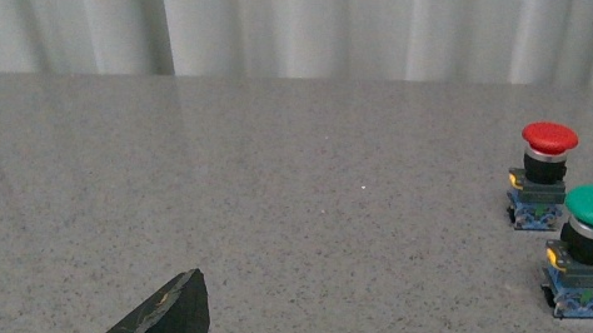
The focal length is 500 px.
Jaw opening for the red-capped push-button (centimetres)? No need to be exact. 4 cm
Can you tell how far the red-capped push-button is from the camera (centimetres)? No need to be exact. 35 cm
